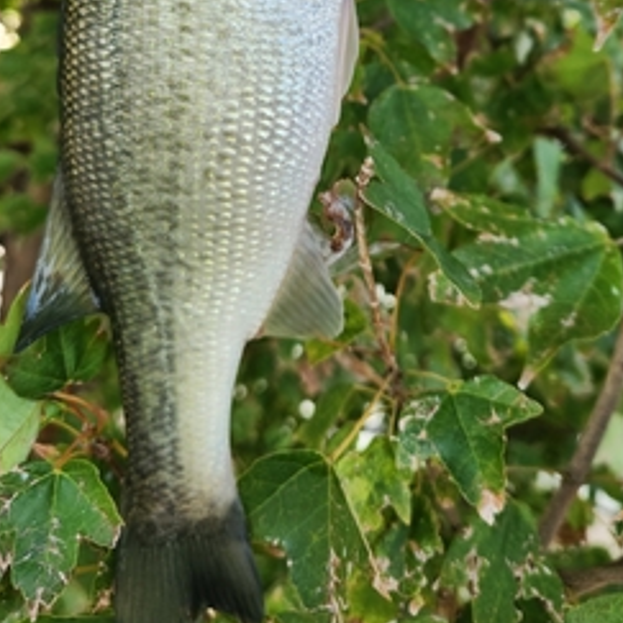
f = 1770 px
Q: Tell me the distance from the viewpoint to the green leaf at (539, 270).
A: Approx. 31.4 centimetres.
